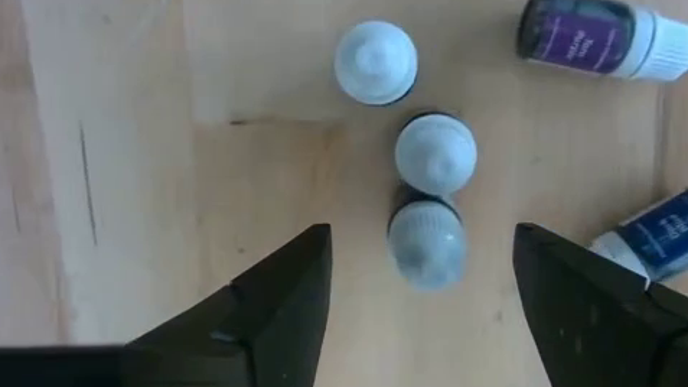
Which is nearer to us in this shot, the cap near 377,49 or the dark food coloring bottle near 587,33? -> the cap
